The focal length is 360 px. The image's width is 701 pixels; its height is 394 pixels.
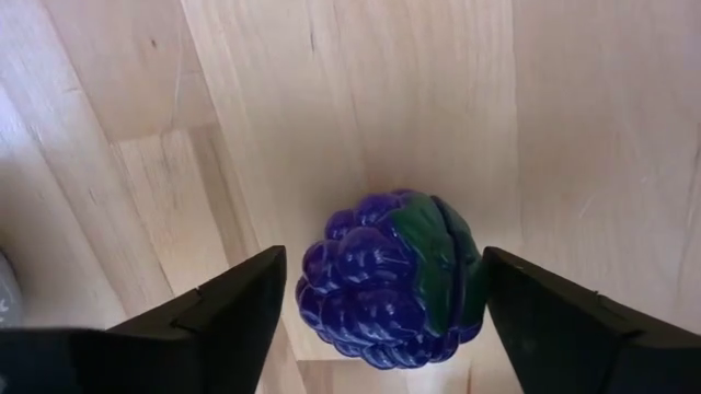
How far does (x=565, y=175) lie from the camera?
10.4 centimetres

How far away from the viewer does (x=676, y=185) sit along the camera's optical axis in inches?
3.93

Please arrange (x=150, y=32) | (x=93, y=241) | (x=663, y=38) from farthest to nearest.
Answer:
(x=93, y=241) → (x=150, y=32) → (x=663, y=38)

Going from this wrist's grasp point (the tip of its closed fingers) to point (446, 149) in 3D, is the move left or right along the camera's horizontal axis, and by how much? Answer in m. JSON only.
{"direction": "right", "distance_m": 0.018}

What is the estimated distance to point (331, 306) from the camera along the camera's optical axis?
0.090 metres

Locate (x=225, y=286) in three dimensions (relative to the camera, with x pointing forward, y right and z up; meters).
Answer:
(0.076, -0.028, -0.018)

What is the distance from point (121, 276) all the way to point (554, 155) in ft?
0.556

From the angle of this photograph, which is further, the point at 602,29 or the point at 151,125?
the point at 151,125

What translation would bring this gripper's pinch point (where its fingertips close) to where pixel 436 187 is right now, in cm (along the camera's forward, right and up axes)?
(0.2, 1.6, 2.3)

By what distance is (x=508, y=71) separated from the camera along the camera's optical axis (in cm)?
9.7

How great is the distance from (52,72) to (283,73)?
83 millimetres

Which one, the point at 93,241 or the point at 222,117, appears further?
the point at 93,241

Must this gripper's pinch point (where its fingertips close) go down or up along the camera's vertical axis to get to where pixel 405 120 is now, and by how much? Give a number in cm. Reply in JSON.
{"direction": "up", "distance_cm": 4.3}

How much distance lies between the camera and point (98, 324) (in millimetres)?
162

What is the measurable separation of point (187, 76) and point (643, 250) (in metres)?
0.152

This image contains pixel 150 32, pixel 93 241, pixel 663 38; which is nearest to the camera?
pixel 663 38

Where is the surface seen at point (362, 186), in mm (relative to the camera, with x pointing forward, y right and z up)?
(116, 3, 5)

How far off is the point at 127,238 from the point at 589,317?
6.05 inches

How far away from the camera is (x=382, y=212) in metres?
0.091

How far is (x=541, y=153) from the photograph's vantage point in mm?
103

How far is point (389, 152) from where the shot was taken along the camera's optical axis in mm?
110

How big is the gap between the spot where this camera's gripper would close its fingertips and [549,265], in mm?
54

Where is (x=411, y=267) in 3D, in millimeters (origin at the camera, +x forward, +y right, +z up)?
(82, 13, -15)

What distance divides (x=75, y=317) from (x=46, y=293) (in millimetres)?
16

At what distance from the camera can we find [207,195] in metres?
0.127

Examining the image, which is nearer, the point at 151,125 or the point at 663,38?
the point at 663,38
